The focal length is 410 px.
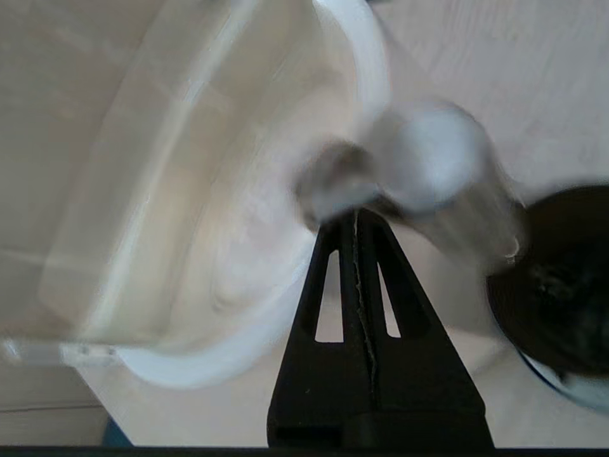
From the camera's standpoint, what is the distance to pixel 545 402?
27.2 centimetres

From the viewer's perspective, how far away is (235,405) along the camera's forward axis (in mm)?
460

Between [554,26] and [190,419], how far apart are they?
564 millimetres

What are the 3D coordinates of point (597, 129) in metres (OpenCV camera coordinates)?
(0.223, -0.075, 0.307)

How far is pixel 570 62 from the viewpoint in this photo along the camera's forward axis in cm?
33.7

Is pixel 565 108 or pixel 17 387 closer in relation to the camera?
pixel 565 108

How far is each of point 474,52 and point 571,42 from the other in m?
0.09

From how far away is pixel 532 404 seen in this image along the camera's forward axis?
27.7 centimetres

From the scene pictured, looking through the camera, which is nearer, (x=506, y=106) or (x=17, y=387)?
(x=506, y=106)

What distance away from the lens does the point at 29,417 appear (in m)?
1.05

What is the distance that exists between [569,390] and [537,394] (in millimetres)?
54

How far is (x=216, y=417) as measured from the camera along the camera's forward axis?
1.552 ft

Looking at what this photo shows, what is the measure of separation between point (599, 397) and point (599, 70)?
0.25 meters

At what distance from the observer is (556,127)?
12.90 inches

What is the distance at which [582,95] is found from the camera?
0.32 meters

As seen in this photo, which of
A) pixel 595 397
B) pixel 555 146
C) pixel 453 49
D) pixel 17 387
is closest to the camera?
pixel 595 397

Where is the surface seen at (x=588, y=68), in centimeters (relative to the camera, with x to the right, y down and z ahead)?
(22.8, -12.9, 32.6)
